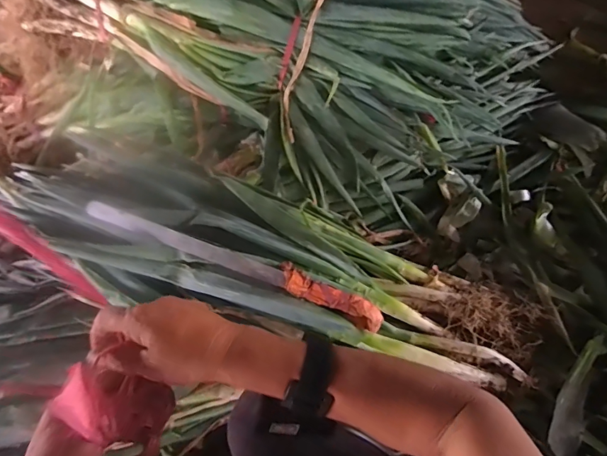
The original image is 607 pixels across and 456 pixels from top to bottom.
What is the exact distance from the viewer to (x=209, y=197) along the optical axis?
78.7 centimetres

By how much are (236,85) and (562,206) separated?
0.789m

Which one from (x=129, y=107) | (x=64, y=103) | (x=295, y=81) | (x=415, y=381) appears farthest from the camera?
(x=64, y=103)

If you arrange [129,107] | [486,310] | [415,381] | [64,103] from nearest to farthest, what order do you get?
[415,381], [486,310], [129,107], [64,103]

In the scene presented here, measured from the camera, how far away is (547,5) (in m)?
1.465

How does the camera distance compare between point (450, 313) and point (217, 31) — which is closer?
point (450, 313)

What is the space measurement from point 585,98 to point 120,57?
1339 millimetres

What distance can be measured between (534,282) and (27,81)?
1214mm

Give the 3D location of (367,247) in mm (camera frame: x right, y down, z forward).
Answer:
(126, 40, 803)

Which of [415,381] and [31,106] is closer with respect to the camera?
[415,381]

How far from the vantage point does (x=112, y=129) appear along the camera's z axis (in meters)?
0.977

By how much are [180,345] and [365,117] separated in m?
0.709

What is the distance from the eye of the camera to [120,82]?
3.197 ft

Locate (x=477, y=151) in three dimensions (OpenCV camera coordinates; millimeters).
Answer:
(432, -187, 1026)

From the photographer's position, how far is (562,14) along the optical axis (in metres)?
1.433

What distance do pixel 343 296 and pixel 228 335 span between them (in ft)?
1.277

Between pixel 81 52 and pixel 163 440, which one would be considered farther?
pixel 81 52

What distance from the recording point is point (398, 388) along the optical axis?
310 mm

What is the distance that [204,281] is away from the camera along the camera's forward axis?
0.711 metres

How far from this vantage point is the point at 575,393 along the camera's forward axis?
2.462 ft

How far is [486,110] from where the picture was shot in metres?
1.009

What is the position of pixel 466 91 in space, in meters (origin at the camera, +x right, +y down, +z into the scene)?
(0.366, -0.301, 0.940)

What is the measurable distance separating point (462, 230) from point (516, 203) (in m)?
0.136
